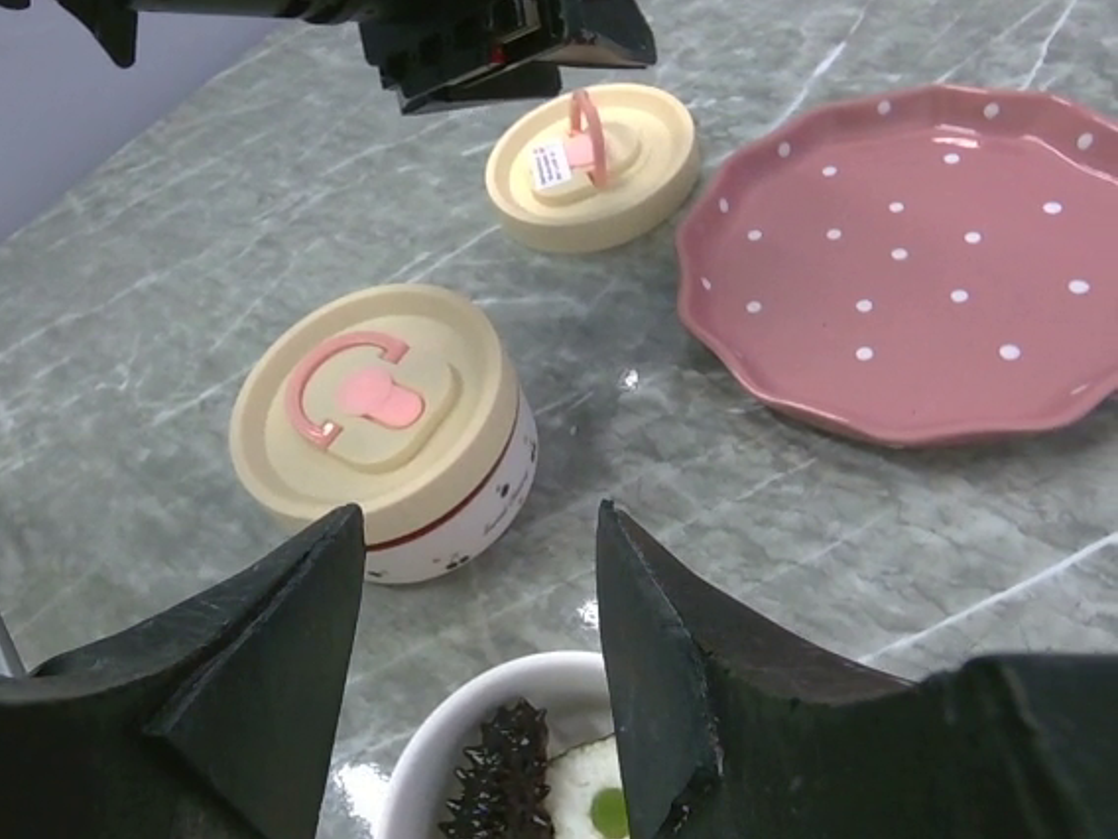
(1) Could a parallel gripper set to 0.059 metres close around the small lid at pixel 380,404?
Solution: no
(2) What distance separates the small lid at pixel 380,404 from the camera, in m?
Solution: 0.297 metres
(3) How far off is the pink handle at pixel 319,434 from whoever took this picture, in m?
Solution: 0.298 metres
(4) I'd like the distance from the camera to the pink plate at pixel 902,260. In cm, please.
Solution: 32.8 centimetres
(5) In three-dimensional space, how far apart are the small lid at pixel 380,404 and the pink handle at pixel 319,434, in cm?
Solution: 2.6 centimetres
